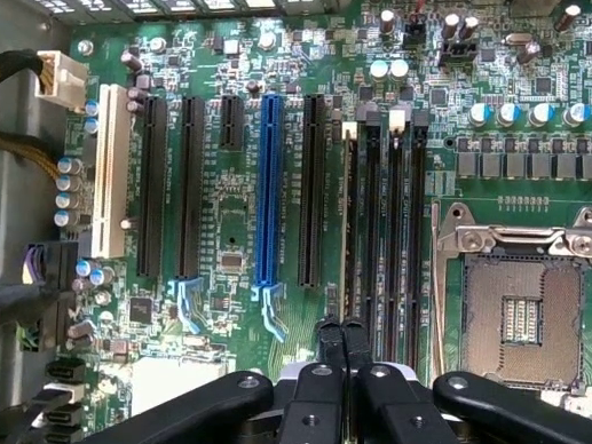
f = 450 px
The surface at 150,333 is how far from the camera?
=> 23.1 cm
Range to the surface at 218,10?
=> 22.0 cm
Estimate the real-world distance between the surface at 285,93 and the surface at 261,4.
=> 4.4 cm
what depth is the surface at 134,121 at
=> 23.2 cm
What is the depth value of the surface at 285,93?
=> 21.9 cm
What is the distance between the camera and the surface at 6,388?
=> 22.6 cm
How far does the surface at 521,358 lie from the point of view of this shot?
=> 19.6 cm
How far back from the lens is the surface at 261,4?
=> 21.3 cm
